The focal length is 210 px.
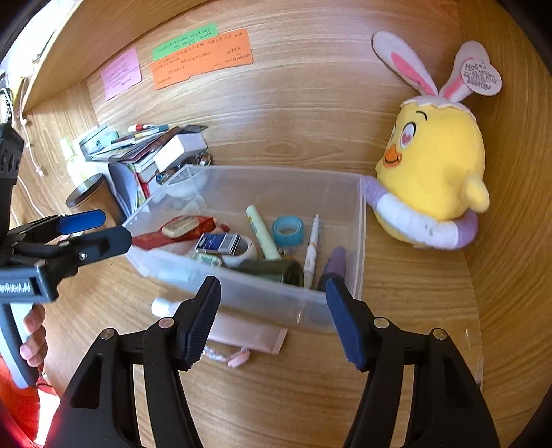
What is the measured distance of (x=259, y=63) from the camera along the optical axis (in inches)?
9.67

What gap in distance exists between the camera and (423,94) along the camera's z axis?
0.180m

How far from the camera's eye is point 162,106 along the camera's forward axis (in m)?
0.330

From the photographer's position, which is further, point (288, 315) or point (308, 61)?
point (308, 61)

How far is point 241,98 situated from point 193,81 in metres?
0.099

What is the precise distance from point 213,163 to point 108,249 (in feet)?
1.054

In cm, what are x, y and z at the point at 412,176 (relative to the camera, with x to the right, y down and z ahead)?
(13.2, -5.0, 16.5)

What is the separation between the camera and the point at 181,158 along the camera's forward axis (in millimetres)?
330

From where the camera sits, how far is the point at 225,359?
156 mm

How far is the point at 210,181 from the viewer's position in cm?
30.5

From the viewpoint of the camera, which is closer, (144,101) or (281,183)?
(281,183)

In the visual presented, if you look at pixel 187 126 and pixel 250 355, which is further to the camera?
pixel 187 126

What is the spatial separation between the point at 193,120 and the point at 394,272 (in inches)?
15.75

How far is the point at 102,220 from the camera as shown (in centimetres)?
17.3

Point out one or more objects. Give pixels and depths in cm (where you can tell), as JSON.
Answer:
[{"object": "tape roll", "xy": [288, 229], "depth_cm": 26.4}, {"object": "clear plastic bin", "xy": [359, 221]}, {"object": "blue card box", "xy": [219, 243], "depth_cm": 22.7}, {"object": "dark green bottle", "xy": [276, 271], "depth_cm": 18.3}, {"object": "pen", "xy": [312, 246], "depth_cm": 23.7}, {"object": "pink-white tube", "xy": [242, 333], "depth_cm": 17.1}]

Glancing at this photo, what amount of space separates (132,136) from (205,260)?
12.74 inches

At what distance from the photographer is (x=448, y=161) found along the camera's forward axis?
13.3 cm

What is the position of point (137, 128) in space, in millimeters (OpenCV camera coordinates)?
(-293, -218, 357)
